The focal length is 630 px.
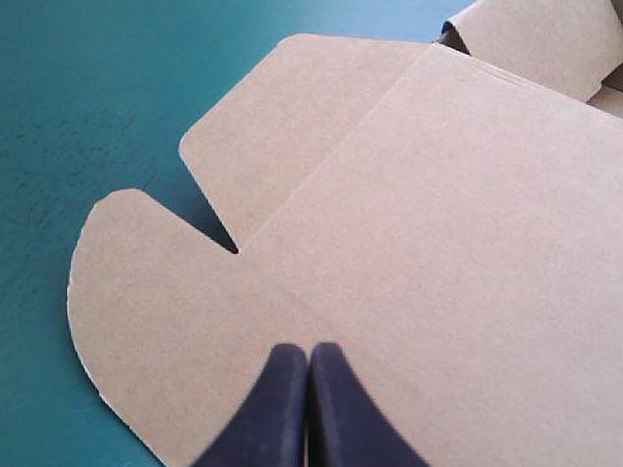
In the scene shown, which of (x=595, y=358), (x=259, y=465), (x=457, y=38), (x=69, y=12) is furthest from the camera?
(x=69, y=12)

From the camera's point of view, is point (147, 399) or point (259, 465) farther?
point (147, 399)

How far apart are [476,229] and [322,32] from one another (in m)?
0.329

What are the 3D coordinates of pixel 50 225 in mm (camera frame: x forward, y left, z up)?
(397, 166, 5)

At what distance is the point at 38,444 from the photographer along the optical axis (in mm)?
297

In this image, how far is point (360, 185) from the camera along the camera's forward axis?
0.352m

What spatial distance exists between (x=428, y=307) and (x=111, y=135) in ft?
0.921

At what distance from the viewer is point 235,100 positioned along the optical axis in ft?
1.376

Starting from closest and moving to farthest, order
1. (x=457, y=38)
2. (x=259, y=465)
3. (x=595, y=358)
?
1. (x=259, y=465)
2. (x=595, y=358)
3. (x=457, y=38)

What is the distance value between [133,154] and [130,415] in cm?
20.7

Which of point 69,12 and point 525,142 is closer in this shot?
point 525,142

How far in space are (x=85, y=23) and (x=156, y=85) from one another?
0.418ft

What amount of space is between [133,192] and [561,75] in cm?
30.5

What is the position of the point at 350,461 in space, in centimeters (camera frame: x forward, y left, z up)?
(7.9, -0.5, -2.8)

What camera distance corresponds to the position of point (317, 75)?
0.408m

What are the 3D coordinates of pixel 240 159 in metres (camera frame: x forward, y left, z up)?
(0.386, 0.044, 0.046)

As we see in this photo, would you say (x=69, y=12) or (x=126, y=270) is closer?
(x=126, y=270)

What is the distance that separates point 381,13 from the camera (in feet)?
2.017

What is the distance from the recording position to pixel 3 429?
0.302 meters

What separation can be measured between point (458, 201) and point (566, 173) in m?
0.058

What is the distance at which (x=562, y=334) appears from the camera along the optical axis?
29.1 centimetres

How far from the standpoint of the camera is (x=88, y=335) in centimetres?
33.9

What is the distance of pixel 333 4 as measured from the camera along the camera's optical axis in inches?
24.55
